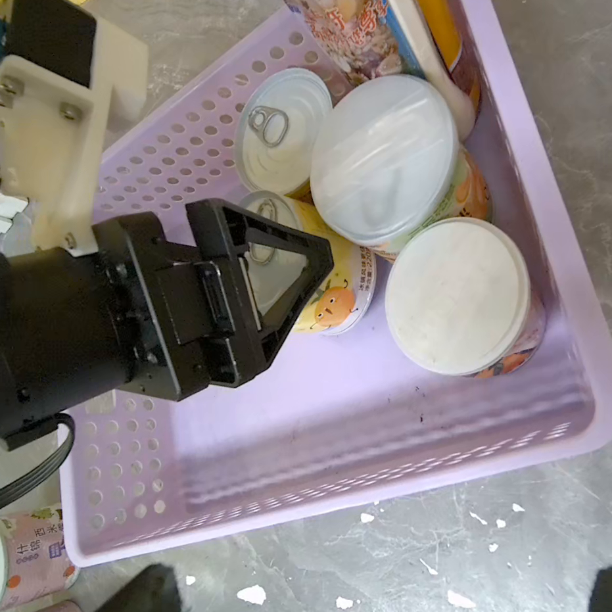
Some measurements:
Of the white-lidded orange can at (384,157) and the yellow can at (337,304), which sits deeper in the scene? The yellow can is deeper.
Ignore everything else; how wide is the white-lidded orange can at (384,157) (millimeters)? The white-lidded orange can at (384,157): about 77 mm.
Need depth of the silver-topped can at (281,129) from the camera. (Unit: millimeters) I'd say 277 mm.
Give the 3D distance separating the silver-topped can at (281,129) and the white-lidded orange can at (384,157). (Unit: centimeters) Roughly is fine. Approximately 10 cm.
